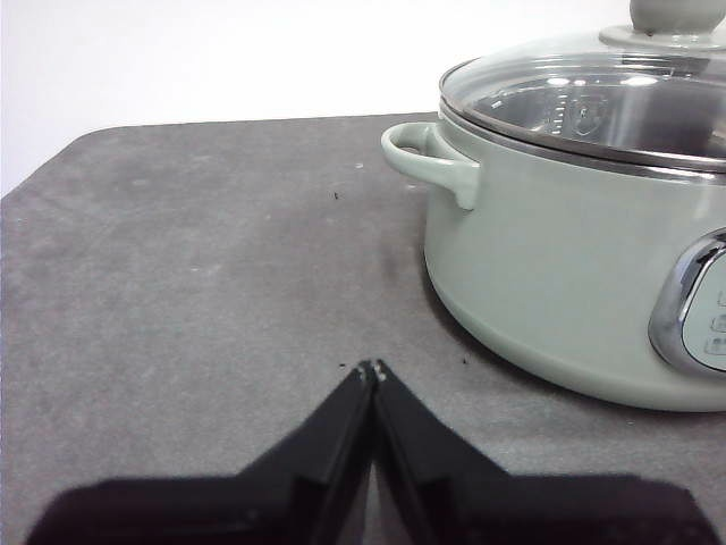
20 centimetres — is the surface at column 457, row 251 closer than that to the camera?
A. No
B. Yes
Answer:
A
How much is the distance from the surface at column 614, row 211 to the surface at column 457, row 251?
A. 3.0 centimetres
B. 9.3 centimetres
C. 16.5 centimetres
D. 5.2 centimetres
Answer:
B
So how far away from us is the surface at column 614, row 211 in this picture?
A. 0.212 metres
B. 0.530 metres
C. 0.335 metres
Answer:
A
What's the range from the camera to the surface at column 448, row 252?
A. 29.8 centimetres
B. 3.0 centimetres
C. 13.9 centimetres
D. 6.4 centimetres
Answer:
A
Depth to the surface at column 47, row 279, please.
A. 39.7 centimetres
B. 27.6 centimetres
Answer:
A
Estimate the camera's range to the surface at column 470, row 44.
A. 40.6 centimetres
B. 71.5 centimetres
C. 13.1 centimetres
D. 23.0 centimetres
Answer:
B
